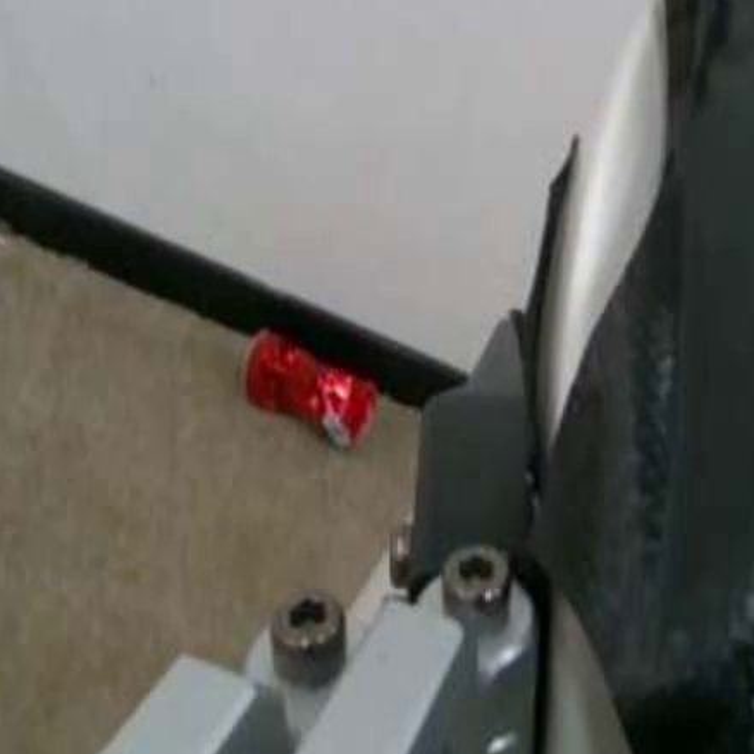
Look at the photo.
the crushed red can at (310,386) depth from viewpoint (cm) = 86.2
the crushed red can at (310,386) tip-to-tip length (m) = 0.132
